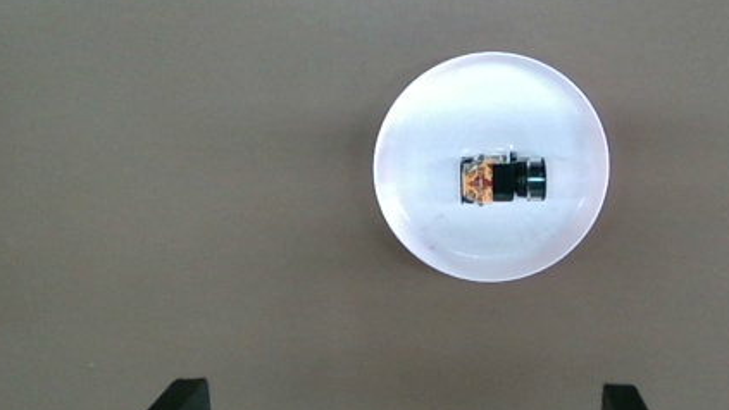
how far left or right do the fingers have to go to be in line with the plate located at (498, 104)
4.8 cm right
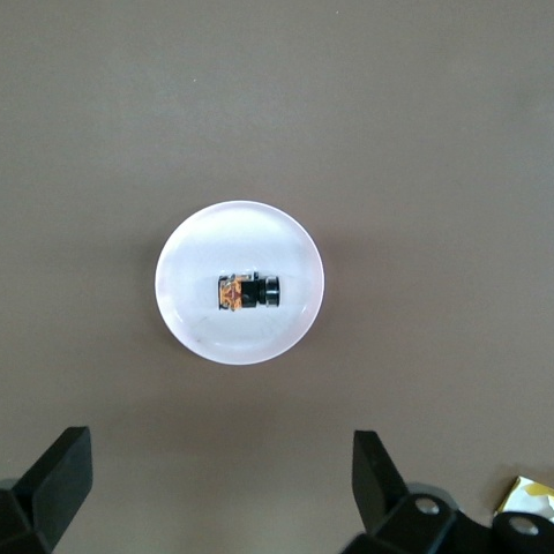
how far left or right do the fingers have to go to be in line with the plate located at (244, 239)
0.1 cm right
